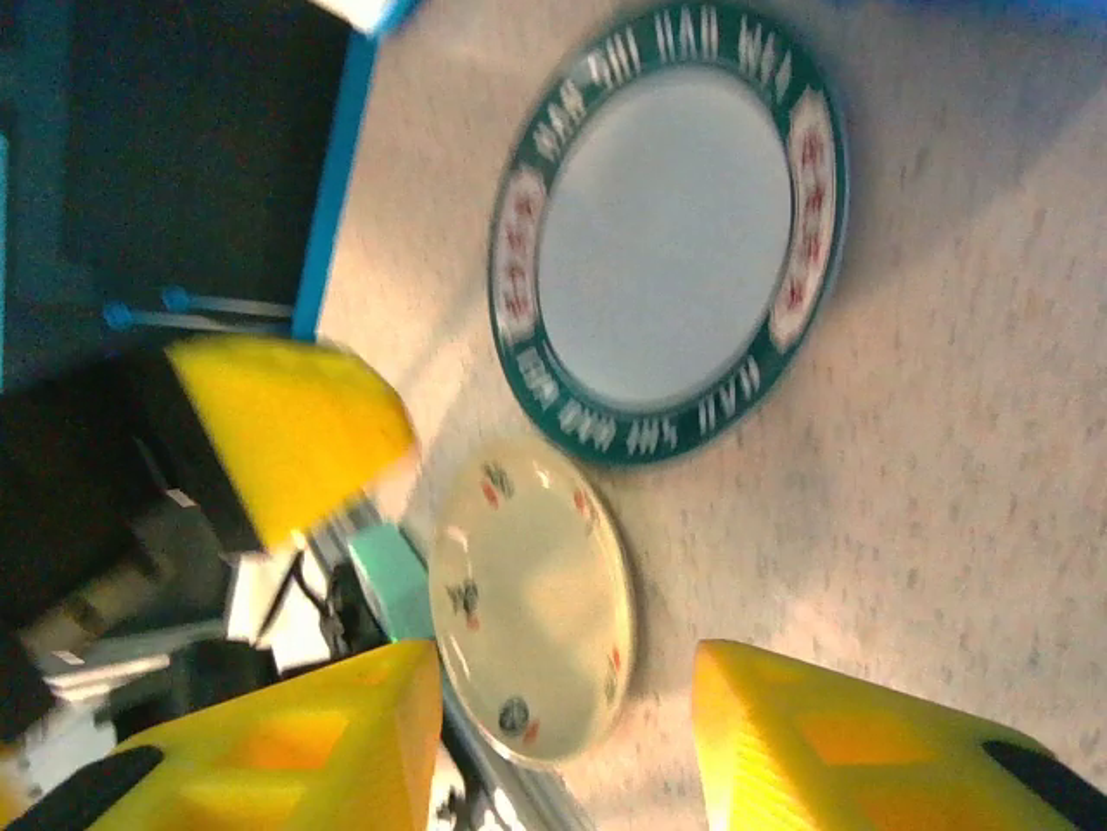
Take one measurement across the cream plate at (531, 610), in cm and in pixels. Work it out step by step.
True size ≈ 15.2 cm
Edges: (494, 443), (567, 756)
Apparent size = √((567 − 494)² + (756 − 443)²) = 321 px
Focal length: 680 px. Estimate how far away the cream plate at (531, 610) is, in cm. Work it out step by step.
Depth = focal length × true size / apparent size = 680 × 15.2 / 321 = 32.2 cm
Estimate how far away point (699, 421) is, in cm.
24.4
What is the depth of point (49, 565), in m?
0.149
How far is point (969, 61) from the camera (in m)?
0.190
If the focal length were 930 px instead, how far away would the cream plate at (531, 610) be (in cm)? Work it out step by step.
Depth = focal length × true size / apparent size = 930 × 15.2 / 321 = 44.0 cm
